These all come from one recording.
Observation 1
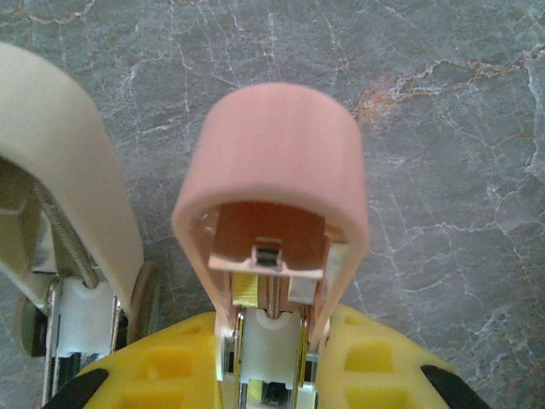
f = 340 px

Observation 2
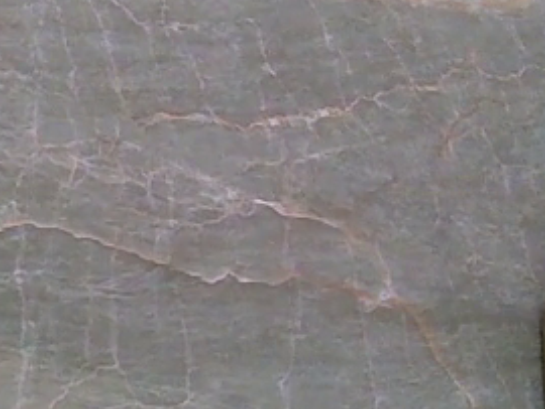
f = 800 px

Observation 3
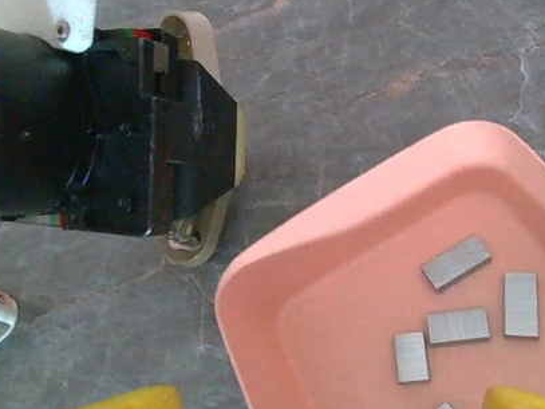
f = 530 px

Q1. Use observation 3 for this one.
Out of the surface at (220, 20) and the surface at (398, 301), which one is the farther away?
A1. The surface at (220, 20).

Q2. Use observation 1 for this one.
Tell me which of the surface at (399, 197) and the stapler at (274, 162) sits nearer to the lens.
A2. The stapler at (274, 162).

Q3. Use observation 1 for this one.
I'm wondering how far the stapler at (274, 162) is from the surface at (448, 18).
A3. Roughly 11.5 cm.

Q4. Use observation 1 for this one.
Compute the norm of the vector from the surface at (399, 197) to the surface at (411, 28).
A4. Roughly 6.1 cm.

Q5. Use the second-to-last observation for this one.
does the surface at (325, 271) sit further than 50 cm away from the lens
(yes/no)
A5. No.

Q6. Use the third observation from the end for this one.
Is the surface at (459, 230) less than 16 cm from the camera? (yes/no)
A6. Yes.

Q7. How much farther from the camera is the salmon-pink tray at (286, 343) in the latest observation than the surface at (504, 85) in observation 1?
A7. 10.7 cm.

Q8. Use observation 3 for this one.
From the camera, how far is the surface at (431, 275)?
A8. Roughly 21.0 cm.

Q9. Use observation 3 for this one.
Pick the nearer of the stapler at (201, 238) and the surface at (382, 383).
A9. The surface at (382, 383).

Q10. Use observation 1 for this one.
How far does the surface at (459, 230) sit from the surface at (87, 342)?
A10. Roughly 11.9 cm.

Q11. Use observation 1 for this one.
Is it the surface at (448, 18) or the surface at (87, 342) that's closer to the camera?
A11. The surface at (87, 342).

